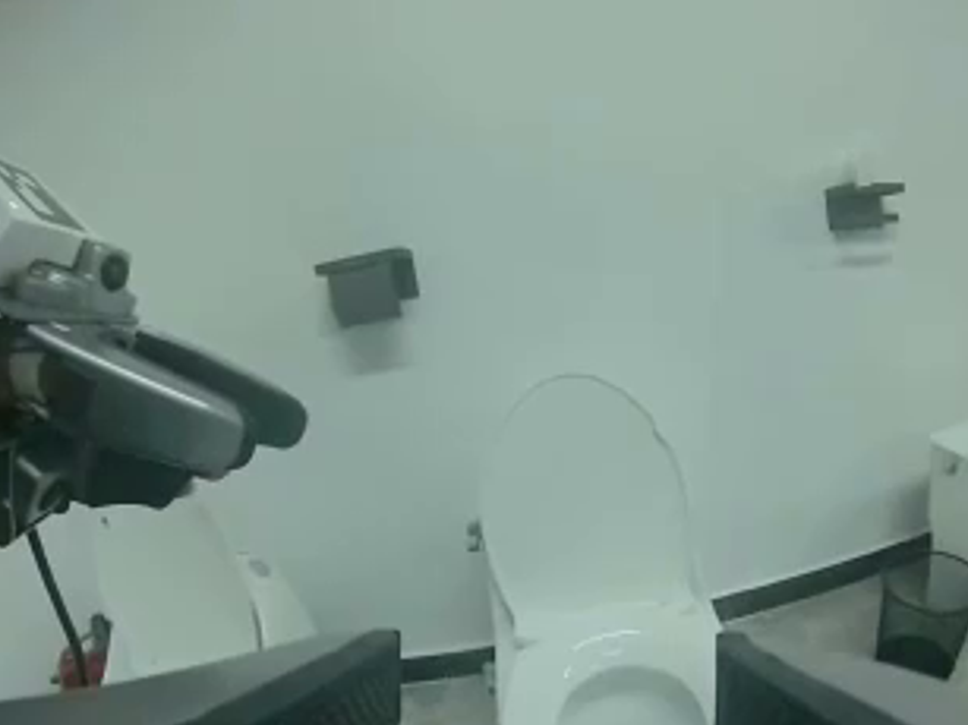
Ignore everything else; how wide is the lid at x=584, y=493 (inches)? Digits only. 13.3
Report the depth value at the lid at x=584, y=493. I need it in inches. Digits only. 31.3
